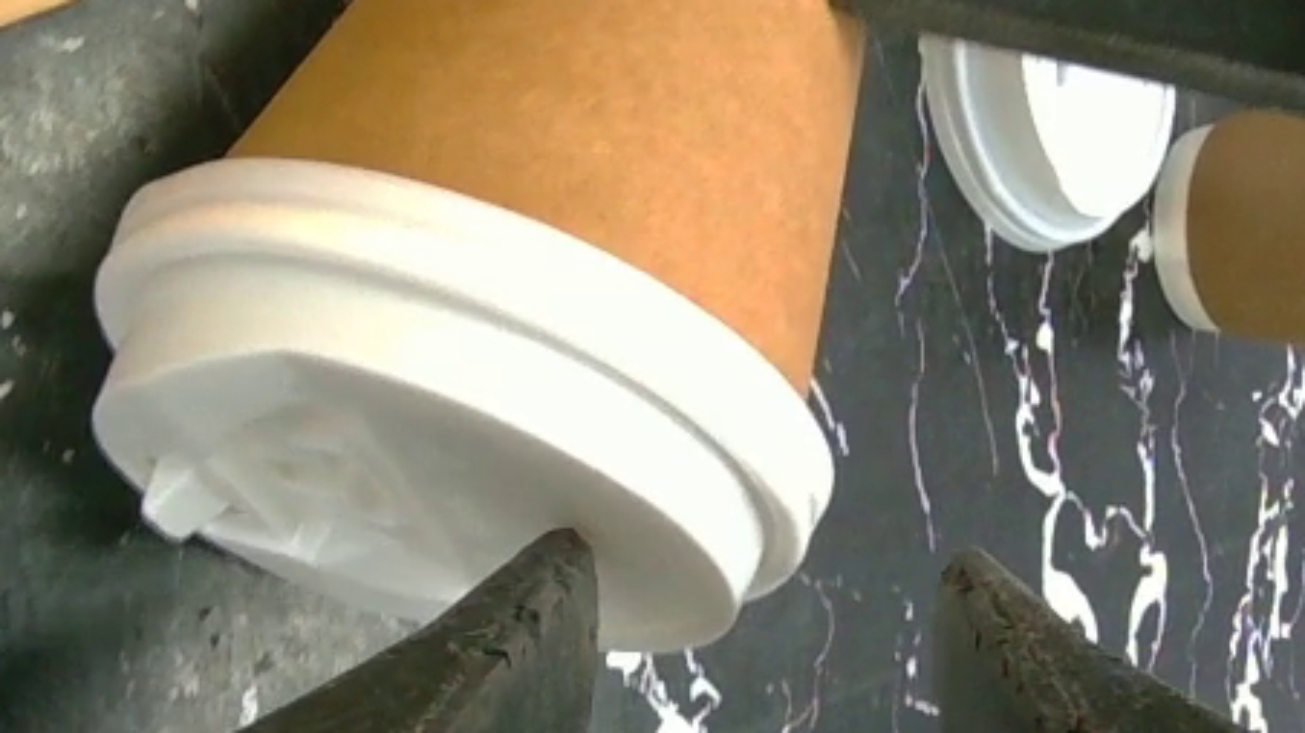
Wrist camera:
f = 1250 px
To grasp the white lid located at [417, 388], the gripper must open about 3.3 inches.
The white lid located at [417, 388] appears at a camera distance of 4.9 inches.
